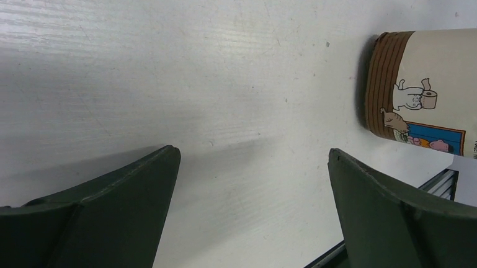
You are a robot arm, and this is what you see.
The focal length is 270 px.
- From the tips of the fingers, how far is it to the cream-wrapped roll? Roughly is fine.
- The fingertips are 0.19 m from the cream-wrapped roll.
